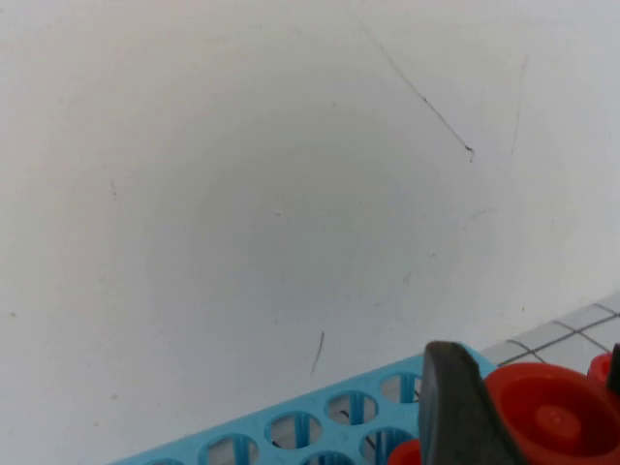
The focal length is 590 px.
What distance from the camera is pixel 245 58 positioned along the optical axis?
10.38 inches

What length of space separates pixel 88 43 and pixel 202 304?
0.13m

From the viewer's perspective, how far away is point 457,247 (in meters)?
0.37

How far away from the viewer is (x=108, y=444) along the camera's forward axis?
289 millimetres

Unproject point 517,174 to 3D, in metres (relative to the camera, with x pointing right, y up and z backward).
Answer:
(0.131, 0.041, -0.380)

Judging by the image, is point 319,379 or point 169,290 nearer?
point 169,290

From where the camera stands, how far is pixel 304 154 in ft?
0.96

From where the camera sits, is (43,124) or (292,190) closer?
(43,124)

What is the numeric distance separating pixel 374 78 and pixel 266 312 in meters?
0.13

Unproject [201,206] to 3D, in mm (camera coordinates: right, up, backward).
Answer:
(-52, 15, -275)

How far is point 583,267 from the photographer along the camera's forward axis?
45.2 cm

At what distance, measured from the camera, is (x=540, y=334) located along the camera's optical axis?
1.432 ft

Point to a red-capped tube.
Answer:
(547, 416)

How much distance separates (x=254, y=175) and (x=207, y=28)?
2.72 inches

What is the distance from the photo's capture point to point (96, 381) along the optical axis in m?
0.28

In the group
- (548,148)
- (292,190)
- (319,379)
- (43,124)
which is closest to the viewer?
(43,124)

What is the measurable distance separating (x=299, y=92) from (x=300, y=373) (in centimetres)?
15.7

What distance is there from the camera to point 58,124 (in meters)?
0.23
